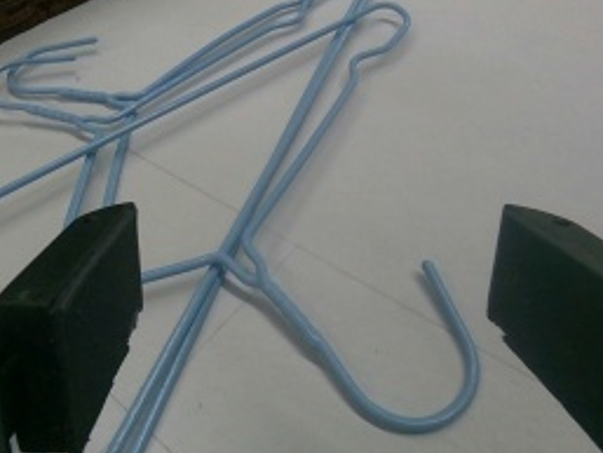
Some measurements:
The distance between the lens and the spot at pixel column 552, row 416 is 16.8 cm.
The camera's distance to the spot at pixel column 517, row 362 comes out to 18.1 cm.
Between the spot at pixel column 400, row 426 and the spot at pixel column 90, row 120, the one more in the foreground is the spot at pixel column 400, row 426.
The spot at pixel column 515, row 22 sits 32.9 cm from the camera.
The estimated depth of the spot at pixel column 221, row 45 from the camera is 33.1 cm.
Along the camera's viewing axis, the spot at pixel column 561, row 444 is 16.3 cm out.
